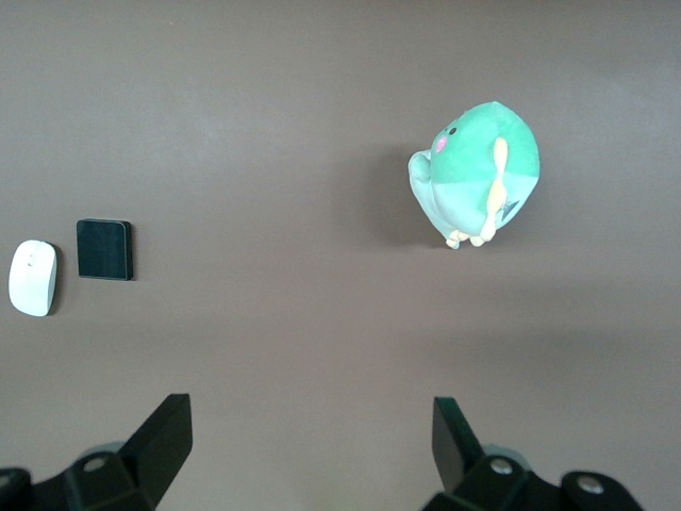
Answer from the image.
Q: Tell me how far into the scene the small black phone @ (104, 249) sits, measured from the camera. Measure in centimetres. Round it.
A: 58 cm.
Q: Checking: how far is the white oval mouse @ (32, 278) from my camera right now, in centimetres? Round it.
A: 59 cm.
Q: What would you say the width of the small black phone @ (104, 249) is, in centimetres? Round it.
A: 8 cm.
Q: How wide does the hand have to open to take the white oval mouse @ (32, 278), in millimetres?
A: 64 mm.
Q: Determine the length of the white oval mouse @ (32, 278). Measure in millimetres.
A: 112 mm.
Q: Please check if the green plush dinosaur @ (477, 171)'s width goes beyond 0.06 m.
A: Yes.
